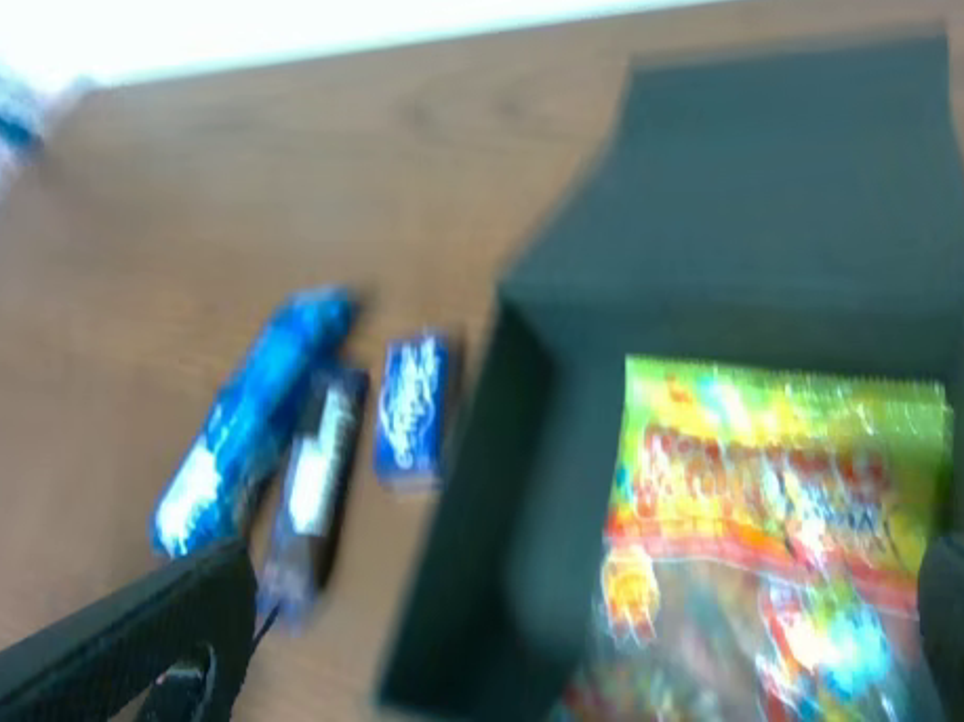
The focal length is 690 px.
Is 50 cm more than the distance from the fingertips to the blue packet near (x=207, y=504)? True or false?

true

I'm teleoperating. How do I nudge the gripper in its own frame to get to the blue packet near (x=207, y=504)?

left 20.2 cm, down 16.2 cm, forward 22.4 cm

